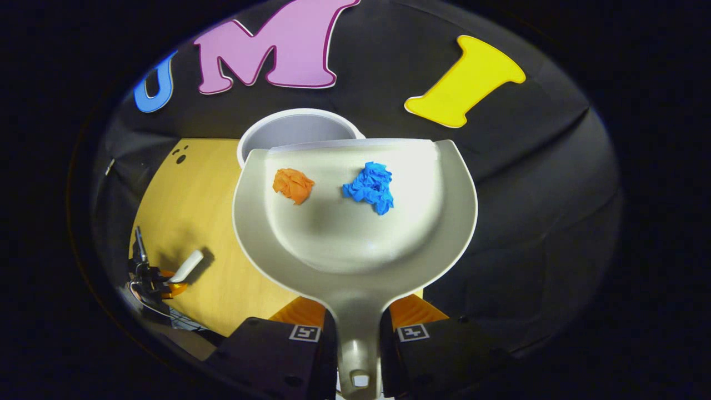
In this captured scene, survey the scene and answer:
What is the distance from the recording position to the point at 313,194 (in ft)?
0.53

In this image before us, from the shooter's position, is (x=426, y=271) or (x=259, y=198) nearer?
(x=426, y=271)

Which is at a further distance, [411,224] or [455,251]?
[411,224]

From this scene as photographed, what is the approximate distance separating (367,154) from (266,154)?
0.359 feet

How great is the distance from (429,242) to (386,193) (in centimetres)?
6.1

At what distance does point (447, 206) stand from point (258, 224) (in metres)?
0.17

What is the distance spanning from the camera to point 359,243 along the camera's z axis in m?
0.15

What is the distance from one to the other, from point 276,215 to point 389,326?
14.2cm

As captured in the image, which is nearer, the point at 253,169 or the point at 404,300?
the point at 404,300

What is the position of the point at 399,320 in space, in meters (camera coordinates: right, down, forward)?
(0.025, 0.076, 0.080)

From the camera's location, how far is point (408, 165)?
0.16m

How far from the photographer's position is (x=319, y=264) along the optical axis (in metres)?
0.14

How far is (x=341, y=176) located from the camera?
6.38 inches

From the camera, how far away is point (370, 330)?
7.8cm

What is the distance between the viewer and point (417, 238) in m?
0.15

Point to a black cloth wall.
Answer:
[527, 183]

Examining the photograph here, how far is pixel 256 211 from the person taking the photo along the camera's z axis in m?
0.15

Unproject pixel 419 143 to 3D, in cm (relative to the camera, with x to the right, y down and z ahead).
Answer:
(6.2, -6.8, 15.8)
